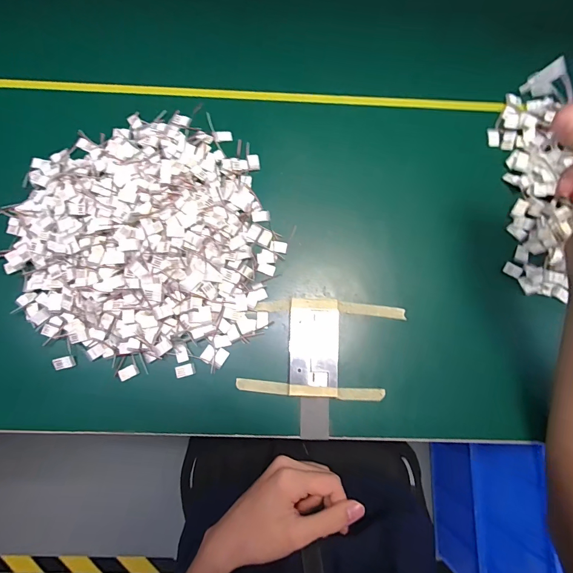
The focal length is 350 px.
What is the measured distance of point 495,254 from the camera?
0.41 meters

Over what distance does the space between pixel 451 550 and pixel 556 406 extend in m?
0.87

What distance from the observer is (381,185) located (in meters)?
0.44

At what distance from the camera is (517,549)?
756mm

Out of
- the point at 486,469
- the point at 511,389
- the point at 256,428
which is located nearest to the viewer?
the point at 256,428

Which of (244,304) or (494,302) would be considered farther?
(494,302)

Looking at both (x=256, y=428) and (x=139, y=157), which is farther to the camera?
(x=139, y=157)

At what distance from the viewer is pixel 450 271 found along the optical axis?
42.2 centimetres

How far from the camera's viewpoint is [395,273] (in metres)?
0.43

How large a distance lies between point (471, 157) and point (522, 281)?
0.16 metres

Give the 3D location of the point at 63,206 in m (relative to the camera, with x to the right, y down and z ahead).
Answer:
(-0.237, -0.085, 0.362)

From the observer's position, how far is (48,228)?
353 mm

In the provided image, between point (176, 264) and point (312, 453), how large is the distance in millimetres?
301

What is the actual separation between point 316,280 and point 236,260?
9.1 cm

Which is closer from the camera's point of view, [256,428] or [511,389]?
[256,428]

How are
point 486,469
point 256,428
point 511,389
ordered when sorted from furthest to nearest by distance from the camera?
point 486,469, point 511,389, point 256,428

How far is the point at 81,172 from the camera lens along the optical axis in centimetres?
37.8

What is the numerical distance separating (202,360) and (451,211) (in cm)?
33.8

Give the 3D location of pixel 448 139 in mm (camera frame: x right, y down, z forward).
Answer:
(199, -181, 451)

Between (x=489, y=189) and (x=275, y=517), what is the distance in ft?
1.40

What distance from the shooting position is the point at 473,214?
428 mm

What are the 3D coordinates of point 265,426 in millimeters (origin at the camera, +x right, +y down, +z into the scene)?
(-23, 143, 351)

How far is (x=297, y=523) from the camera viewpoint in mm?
303
